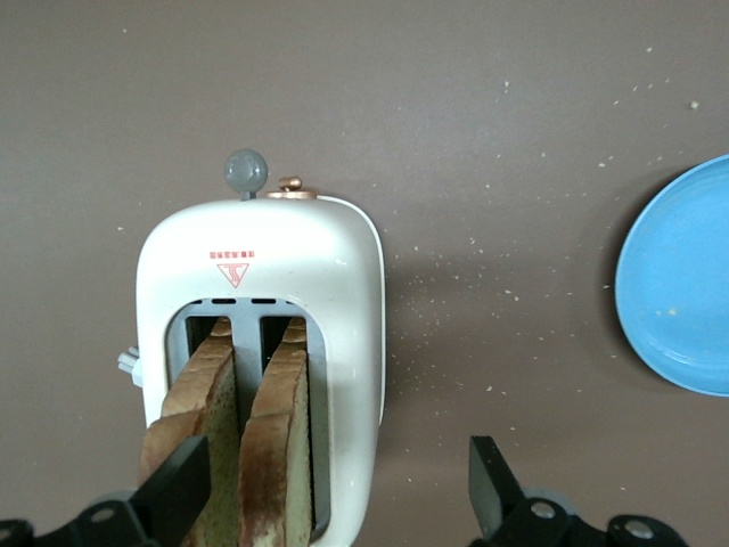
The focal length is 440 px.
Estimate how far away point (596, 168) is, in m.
0.36
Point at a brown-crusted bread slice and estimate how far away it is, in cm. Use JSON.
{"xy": [275, 487], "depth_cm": 17.0}
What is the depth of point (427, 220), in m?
0.38
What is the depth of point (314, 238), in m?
0.23
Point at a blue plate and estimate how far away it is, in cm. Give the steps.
Location: (672, 282)
Edges: (672, 182), (672, 381)
Size in the image = 381 - 182 = 199 px
Actual size ≈ 16.4 cm
Depth = focal length * actual size / size in the image = 440 * 16.4 / 199 = 36.3 cm
